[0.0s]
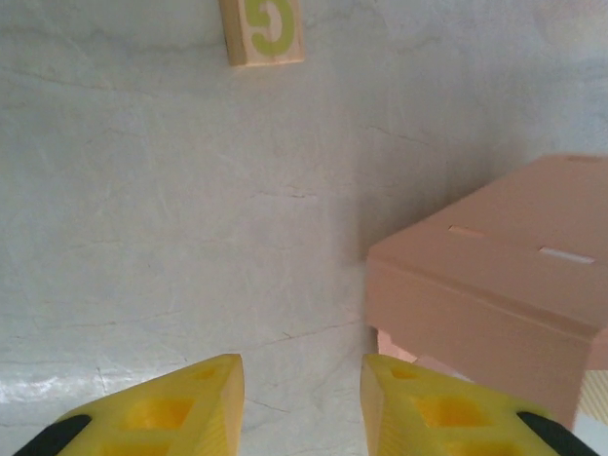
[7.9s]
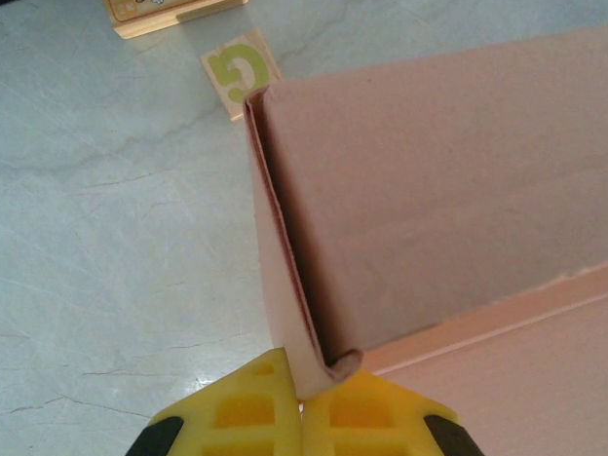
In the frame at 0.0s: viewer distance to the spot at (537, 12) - 0.297 m
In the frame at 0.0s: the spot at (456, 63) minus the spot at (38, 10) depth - 0.132 m
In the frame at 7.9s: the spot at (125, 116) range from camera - 0.179 m
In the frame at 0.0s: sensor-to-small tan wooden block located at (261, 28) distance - 0.149 m
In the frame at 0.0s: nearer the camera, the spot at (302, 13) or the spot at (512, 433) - the spot at (512, 433)
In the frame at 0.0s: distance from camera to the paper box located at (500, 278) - 0.169 m
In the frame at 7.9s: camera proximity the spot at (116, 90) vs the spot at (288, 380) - the spot at (288, 380)
